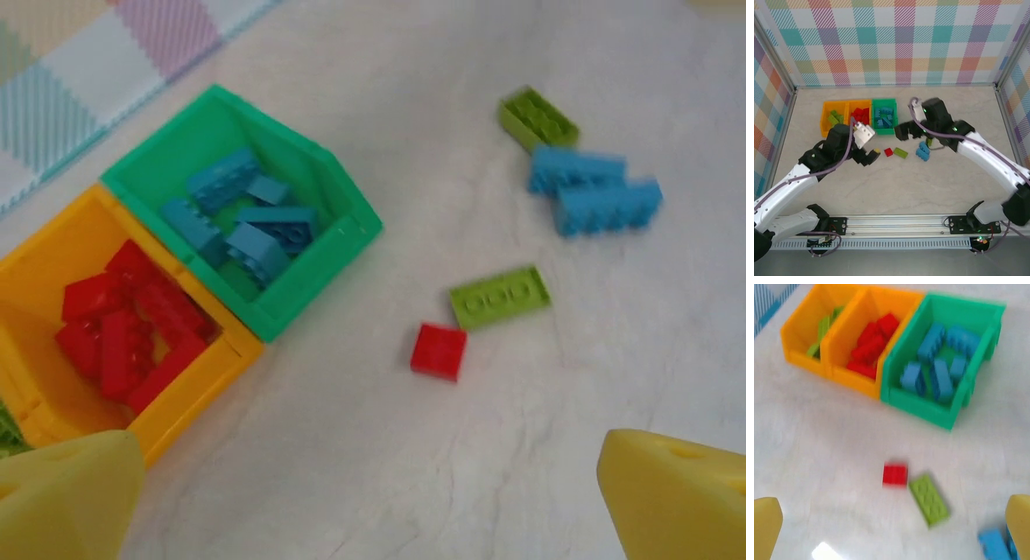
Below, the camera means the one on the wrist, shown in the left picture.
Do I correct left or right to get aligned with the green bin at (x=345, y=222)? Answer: left
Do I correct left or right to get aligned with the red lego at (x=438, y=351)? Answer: right
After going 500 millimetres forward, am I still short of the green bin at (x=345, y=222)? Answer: no
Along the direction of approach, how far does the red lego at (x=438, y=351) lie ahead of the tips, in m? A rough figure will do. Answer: 0.18 metres
